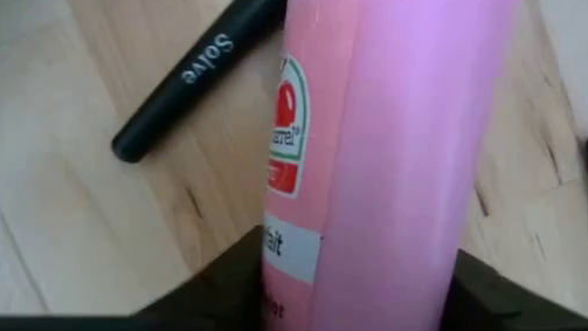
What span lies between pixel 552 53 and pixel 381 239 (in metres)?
0.093

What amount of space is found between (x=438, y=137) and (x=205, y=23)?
3.01 inches

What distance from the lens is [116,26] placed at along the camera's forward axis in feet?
0.356

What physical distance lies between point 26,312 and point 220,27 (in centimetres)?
10.2

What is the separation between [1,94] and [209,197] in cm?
6.5

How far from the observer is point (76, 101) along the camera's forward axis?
0.109 m

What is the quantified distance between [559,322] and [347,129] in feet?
0.144

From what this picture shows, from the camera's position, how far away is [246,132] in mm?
112

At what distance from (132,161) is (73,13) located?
0.148 feet

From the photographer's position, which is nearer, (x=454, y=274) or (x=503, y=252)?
(x=454, y=274)

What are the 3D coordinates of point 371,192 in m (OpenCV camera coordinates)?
(0.013, 0.005, 0.064)

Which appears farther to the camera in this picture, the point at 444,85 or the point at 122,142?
the point at 122,142

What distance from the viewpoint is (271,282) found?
0.249 ft

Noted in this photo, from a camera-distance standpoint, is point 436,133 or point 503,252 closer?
point 436,133

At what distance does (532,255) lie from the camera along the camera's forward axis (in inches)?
4.66

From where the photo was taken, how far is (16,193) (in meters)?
0.110

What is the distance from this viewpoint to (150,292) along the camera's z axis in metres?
0.114

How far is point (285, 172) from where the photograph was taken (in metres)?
0.073

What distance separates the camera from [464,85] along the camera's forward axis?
6.3cm

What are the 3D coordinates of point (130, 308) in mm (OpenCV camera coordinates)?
(-50, 43, 114)

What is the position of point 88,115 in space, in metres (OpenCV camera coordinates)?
(-0.059, -0.014, 0.110)
